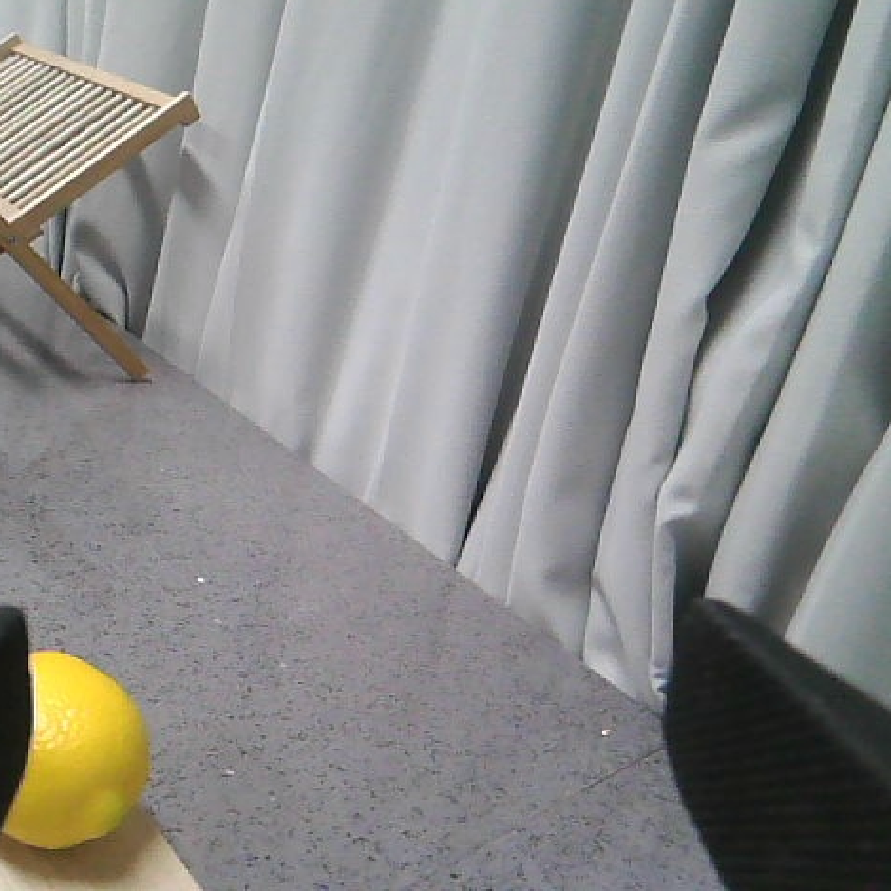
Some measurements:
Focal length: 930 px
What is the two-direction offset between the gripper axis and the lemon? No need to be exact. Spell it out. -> Ten centimetres to the left; seventeen centimetres down
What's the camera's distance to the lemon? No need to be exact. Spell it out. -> Thirty-four centimetres
